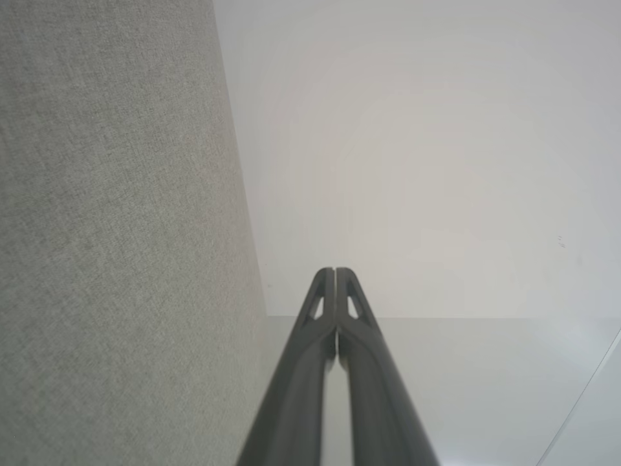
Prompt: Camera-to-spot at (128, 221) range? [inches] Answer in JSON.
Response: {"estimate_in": 8.1}

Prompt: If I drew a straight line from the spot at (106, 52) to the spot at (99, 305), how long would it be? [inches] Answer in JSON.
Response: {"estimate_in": 5.6}

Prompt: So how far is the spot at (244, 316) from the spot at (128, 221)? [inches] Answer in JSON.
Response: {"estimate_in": 9.9}

